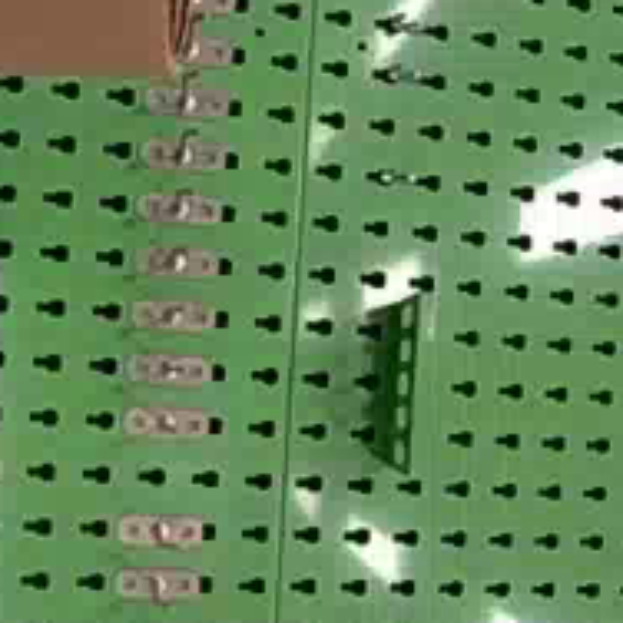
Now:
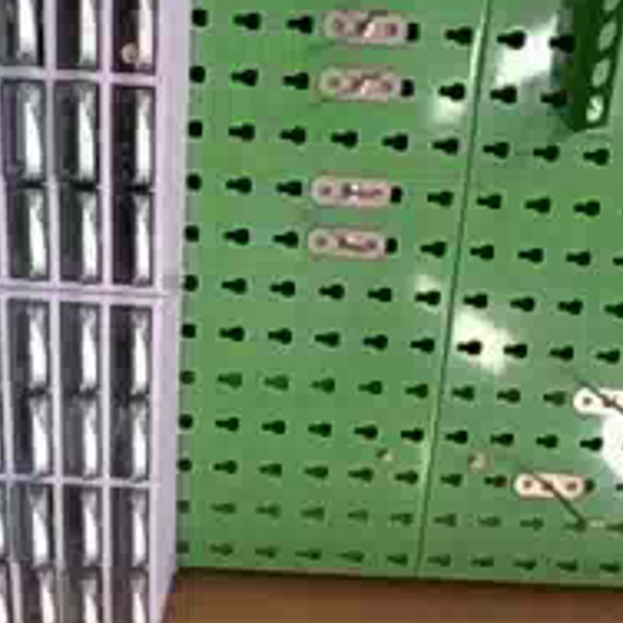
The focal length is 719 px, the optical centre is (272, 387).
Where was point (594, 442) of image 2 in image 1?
out of view
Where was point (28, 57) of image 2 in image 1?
out of view
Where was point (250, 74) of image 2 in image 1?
[52, 411]
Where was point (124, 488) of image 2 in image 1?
out of view
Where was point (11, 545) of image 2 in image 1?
out of view
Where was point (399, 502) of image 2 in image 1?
out of view
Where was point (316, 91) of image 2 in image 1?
[120, 430]
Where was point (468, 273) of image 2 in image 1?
[290, 609]
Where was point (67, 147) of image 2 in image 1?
out of view
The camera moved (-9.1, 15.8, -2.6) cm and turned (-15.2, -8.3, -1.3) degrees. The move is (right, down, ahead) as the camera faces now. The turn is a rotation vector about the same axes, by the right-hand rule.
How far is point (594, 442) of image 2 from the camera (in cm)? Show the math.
Match in image 1: out of view, so can't triangulate
Depth: about 86.8 cm
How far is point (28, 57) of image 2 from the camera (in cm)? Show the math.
Match in image 1: out of view, so can't triangulate
Depth: about 57.4 cm
